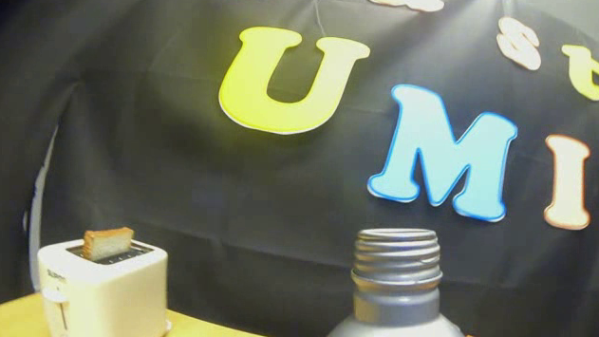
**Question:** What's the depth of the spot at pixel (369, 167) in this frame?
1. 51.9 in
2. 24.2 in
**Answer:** 2

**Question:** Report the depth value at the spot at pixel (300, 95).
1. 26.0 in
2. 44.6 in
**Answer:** 1

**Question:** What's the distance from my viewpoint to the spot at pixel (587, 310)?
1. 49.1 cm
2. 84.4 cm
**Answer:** 1

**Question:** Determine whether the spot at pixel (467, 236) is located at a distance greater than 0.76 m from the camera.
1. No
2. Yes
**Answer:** 1

